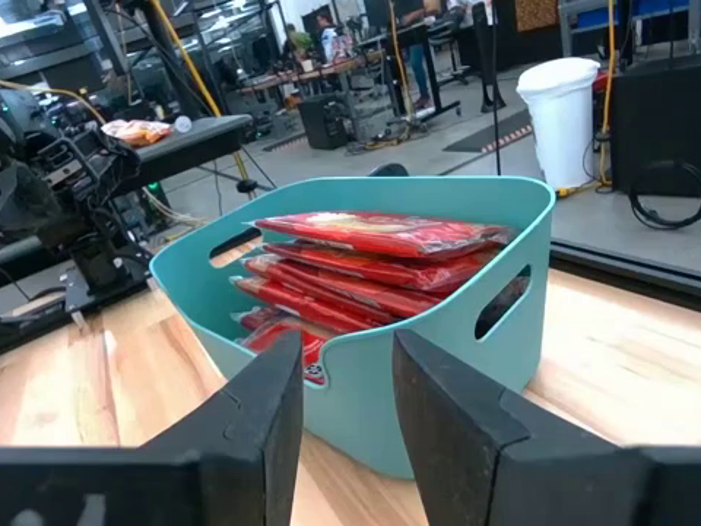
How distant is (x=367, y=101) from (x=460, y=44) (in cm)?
100.2

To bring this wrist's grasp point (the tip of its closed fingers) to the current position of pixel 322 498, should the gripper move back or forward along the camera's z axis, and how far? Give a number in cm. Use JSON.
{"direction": "forward", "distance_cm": 16.9}

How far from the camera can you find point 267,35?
14.396ft

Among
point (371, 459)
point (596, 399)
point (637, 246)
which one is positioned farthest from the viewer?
point (637, 246)

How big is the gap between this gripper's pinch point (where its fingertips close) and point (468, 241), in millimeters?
195

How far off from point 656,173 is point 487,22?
201.8 cm

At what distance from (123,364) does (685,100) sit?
2170 millimetres

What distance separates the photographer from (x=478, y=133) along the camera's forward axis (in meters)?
3.497

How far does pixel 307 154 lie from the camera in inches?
170.07

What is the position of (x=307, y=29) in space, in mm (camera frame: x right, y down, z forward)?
(-370, -1967, 3983)

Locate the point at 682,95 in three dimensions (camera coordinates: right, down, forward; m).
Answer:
(1.238, -0.626, 1.880)

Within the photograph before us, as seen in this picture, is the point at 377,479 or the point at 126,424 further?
the point at 126,424

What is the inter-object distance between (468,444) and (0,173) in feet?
1.717

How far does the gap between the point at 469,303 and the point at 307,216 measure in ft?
0.587

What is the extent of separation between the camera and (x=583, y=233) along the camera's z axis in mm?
2088

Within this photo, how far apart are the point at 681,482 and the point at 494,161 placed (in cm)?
306.9

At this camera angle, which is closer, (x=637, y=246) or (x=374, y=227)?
(x=374, y=227)

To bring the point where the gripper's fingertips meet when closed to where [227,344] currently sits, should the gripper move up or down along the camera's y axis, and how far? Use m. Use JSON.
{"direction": "down", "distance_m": 0.033}

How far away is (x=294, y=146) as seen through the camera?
480.0 cm

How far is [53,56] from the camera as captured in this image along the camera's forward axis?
3492 millimetres

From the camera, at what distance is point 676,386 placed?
29.1 cm

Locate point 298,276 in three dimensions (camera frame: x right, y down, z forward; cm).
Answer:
(-3.9, 1.0, 34.9)

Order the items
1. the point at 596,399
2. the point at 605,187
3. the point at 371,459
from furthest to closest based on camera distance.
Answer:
the point at 605,187
the point at 596,399
the point at 371,459

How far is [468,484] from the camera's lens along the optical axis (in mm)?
70

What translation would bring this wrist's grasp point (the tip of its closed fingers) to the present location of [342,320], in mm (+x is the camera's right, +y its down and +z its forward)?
(-7, 20, 211)

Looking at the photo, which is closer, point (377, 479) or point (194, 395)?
point (377, 479)

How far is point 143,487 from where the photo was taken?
3.4cm
